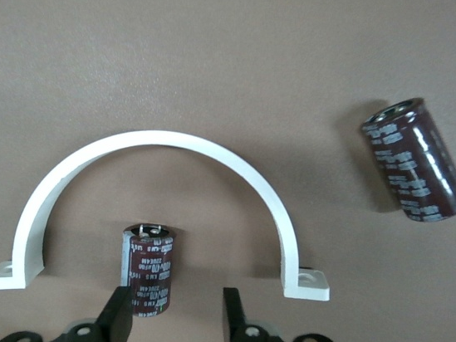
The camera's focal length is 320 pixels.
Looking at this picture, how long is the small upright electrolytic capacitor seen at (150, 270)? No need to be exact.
0.05 m

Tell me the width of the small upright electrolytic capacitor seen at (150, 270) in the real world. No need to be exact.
0.03 m

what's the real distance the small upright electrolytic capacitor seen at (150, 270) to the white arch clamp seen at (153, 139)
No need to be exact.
0.07 m

